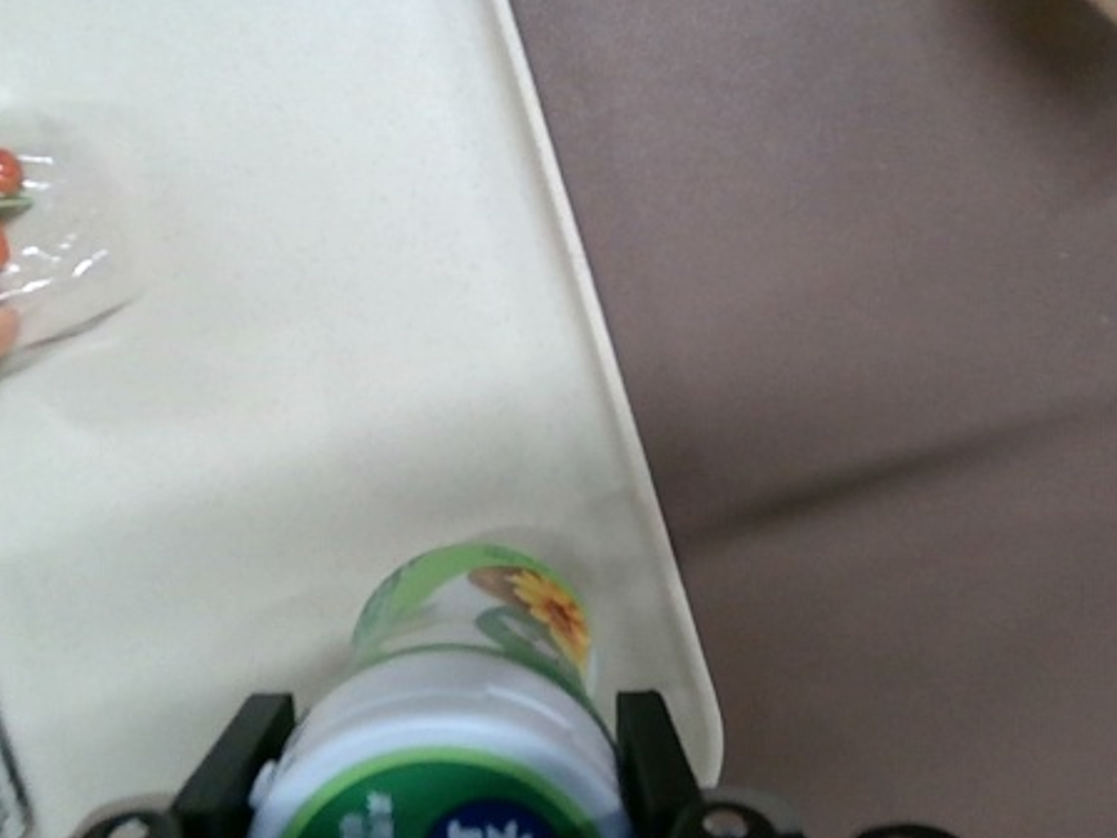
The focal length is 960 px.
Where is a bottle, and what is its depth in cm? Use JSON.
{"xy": [450, 799], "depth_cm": 12.2}
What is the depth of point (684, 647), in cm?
23.8
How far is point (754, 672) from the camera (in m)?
0.24
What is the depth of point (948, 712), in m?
0.24
